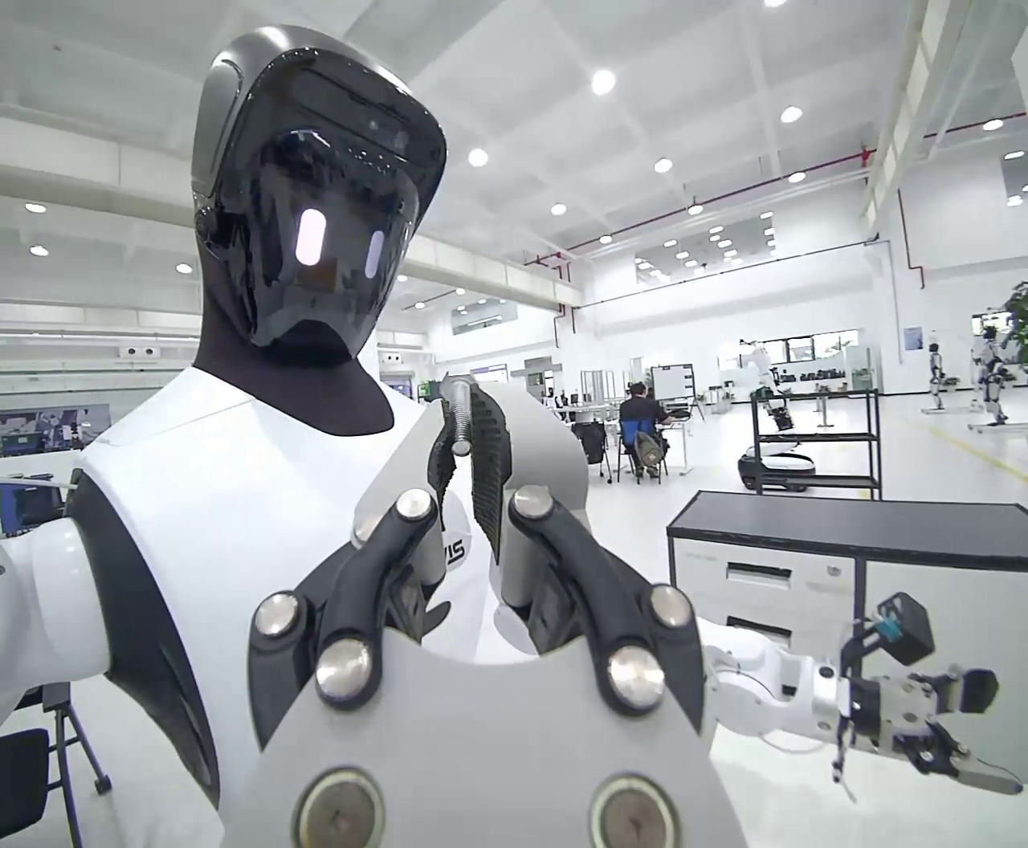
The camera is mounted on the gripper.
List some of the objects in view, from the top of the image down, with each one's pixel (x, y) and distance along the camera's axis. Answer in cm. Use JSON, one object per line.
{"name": "white humanoid robot", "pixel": [316, 170], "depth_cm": 24.7}
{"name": "whiteboard", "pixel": [674, 381], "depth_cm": 536.0}
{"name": "gray backpack", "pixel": [650, 454], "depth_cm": 441.0}
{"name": "white humanoid robot", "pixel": [780, 458], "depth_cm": 294.1}

